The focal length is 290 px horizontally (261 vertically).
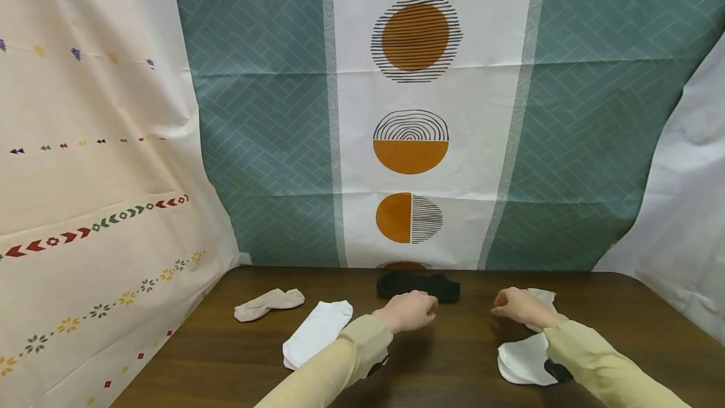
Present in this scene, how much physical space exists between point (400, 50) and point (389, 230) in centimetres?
41.5

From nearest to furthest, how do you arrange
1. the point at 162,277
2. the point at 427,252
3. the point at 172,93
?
the point at 172,93 < the point at 162,277 < the point at 427,252

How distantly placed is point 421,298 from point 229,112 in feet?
1.71

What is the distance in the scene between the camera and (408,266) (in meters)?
0.75

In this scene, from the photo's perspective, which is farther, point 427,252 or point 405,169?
point 427,252

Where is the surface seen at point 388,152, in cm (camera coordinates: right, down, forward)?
(5.5, -12.2, 62.1)

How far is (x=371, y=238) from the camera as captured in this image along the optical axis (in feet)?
2.34

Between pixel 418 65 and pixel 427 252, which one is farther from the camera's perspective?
pixel 427 252

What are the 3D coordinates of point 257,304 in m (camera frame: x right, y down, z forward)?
(-0.225, 0.240, 0.630)

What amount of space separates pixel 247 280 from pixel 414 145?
54.6 centimetres

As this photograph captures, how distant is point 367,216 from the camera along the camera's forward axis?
0.69 meters

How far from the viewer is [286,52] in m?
0.53

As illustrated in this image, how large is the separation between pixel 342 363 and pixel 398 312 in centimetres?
12.5

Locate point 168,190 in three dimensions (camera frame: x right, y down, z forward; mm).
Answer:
(-384, -30, 573)

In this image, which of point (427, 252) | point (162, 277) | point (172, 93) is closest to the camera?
point (172, 93)

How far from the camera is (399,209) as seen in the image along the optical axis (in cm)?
66.9

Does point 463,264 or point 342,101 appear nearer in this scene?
point 342,101

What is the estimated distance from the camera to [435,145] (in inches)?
23.27

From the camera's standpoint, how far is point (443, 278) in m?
0.68

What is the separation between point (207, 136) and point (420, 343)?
603 mm

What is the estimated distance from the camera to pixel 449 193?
2.041ft

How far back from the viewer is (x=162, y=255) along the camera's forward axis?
584 mm

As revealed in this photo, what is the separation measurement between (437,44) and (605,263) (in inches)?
25.76
